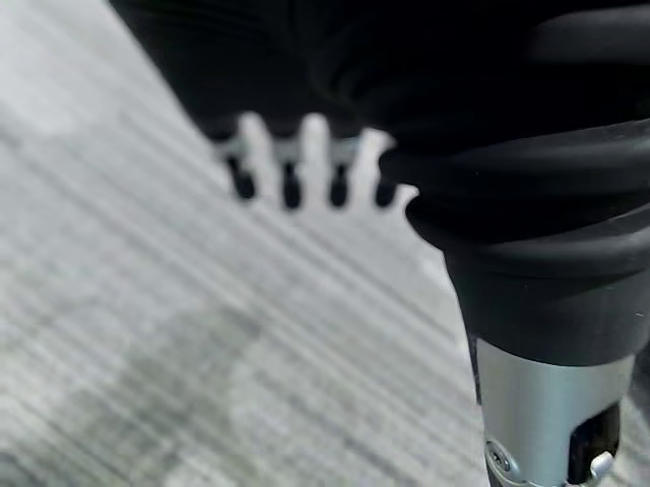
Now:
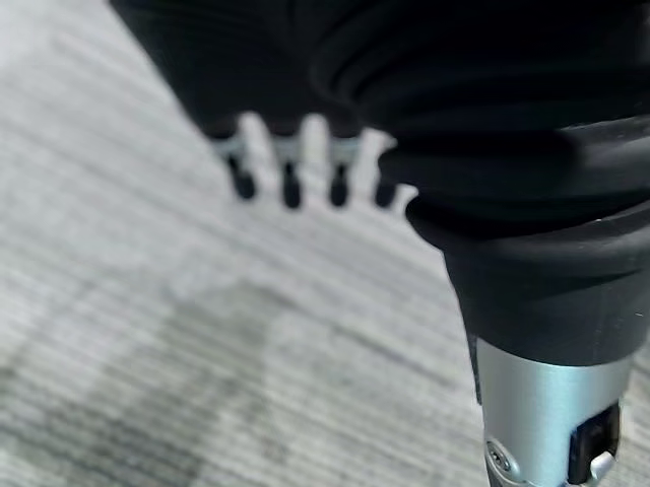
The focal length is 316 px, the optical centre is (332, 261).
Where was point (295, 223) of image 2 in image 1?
[318, 315]
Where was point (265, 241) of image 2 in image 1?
[287, 333]
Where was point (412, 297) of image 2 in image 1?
[429, 411]
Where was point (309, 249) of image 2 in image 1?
[329, 345]
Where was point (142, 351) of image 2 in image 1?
[146, 449]
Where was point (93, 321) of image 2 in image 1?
[103, 408]
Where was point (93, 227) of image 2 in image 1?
[124, 303]
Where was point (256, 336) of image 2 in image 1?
[264, 442]
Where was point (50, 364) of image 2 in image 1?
[50, 454]
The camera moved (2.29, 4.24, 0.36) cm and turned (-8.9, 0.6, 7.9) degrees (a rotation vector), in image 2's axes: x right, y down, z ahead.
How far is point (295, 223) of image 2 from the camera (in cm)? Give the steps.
In image 1: (318, 315)
Lens distortion: small
Without the rotation = (318, 315) rotated by (8.9, -0.6, -7.9) degrees = (319, 267)
Parallax in y = 267 − 223 = 44 px
Pixels from centre = 267 − 261 = 6 px
Depth = (focal length × move down − pixels from centre × move ahead) ÷ parallax = (316 × 4.24 − 6 × 0.36) ÷ 44 = (1339.84 − 2.16) ÷ 44 = 1337.68 ÷ 44 = 30.4 cm
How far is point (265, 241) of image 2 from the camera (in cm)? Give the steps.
In image 1: (287, 333)
Lens distortion: small
Without the rotation = (287, 333) rotated by (8.9, -0.6, -7.9) degrees = (292, 289)
Parallax in y = 289 − 241 = 48 px
Pixels from centre = 289 − 261 = 28 px
Depth = (focal length × move down − pixels from centre × move ahead) ÷ parallax = (316 × 4.24 − 28 × 0.36) ÷ 48 = (1339.84 − 10.08) ÷ 48 = 1329.76 ÷ 48 = 27.7 cm
